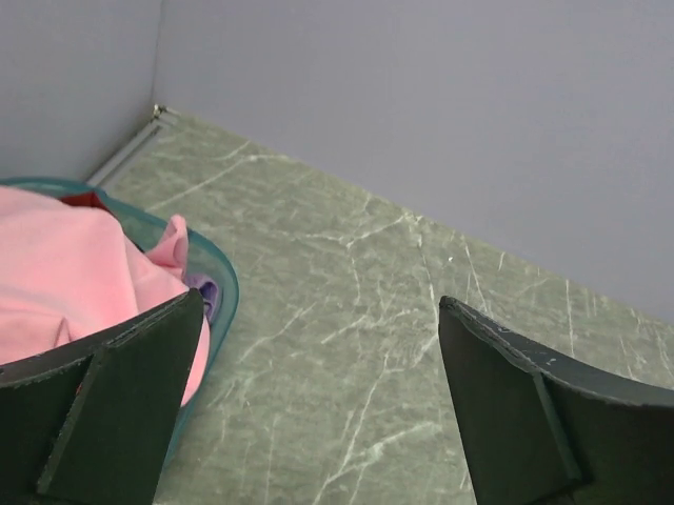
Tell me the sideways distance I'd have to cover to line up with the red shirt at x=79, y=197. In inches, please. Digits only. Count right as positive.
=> -9.0
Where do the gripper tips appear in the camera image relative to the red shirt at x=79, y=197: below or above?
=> Below
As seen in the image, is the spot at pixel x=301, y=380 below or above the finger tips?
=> Below
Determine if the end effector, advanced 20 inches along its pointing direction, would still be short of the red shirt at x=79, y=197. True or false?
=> False
